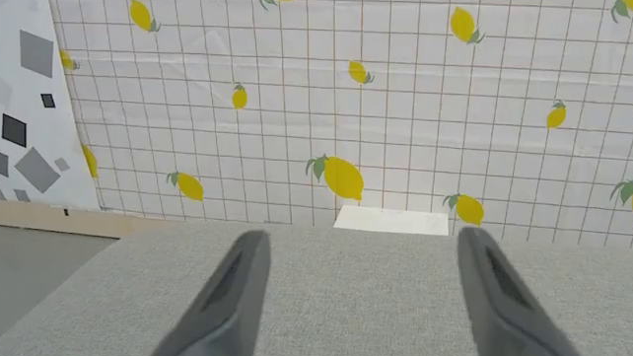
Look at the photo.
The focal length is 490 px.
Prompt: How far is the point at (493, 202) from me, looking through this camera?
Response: 0.935 meters

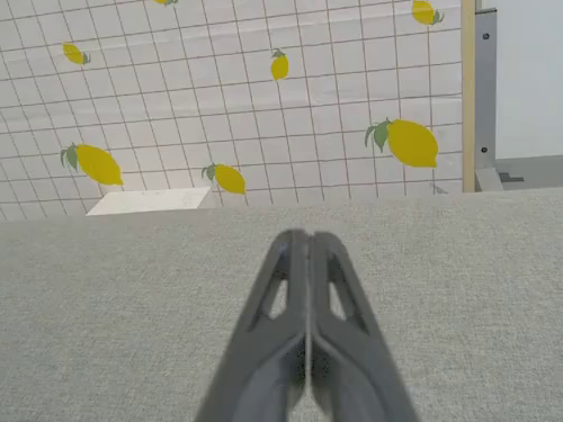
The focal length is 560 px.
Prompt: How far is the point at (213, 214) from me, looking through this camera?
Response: 0.470 meters

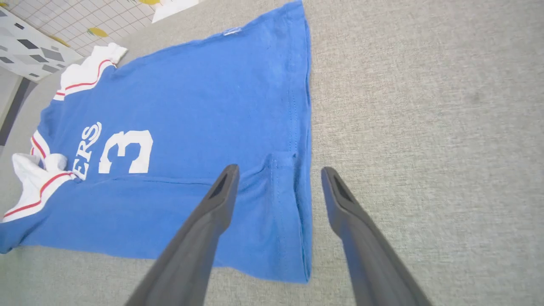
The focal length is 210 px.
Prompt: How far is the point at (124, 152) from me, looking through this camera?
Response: 0.246 meters

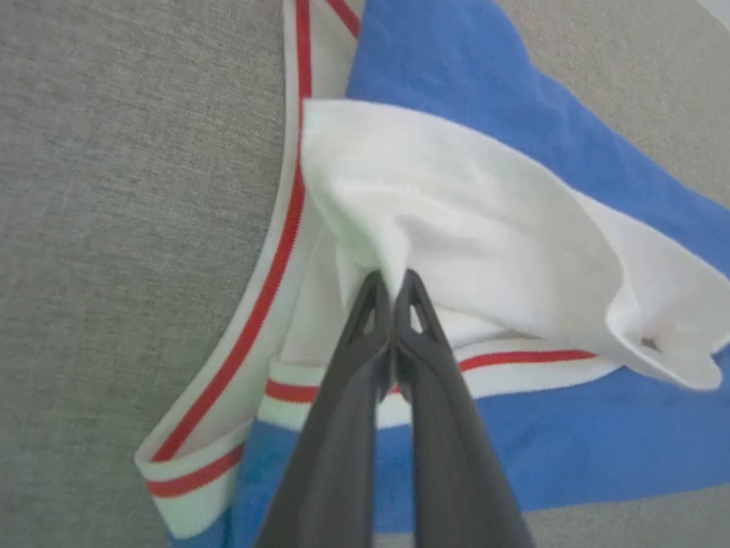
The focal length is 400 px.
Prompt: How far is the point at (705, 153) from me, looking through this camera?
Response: 0.245 meters

